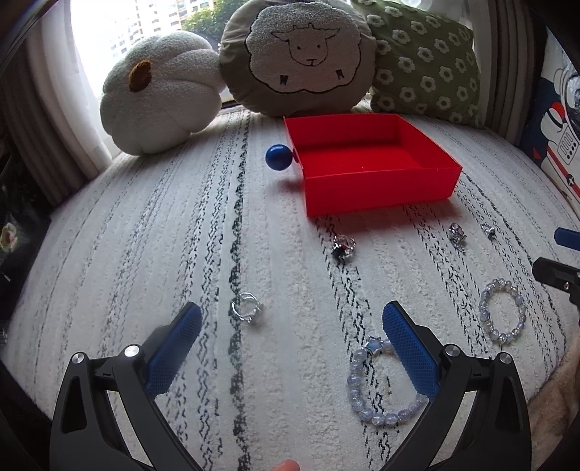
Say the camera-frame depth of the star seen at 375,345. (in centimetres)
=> 14.3
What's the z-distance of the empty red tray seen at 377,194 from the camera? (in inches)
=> 8.7
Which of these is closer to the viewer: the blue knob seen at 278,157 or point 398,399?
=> point 398,399
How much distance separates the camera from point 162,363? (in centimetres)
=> 6.5
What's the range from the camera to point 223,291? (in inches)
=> 7.7
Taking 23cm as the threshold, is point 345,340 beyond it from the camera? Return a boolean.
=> False
